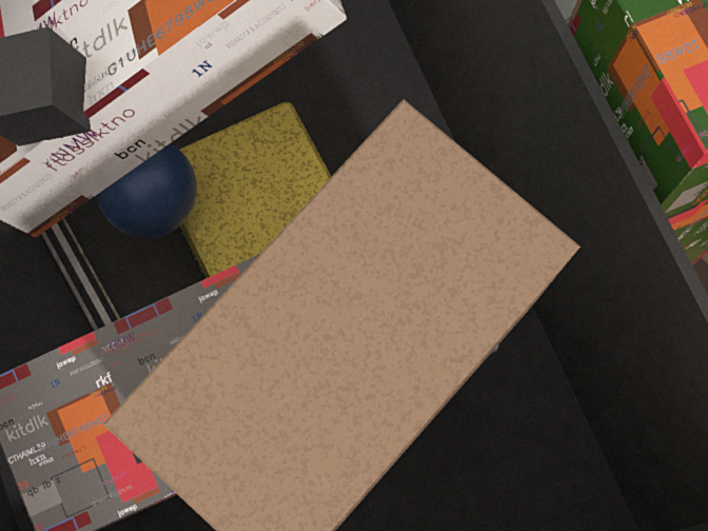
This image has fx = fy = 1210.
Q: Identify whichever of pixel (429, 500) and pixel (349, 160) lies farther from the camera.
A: pixel (429, 500)
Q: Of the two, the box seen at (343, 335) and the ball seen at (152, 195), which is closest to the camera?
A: the box
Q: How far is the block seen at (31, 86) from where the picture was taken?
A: 435 mm
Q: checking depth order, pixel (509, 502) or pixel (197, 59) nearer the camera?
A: pixel (197, 59)
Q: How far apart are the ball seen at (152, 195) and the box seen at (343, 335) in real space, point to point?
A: 189 mm
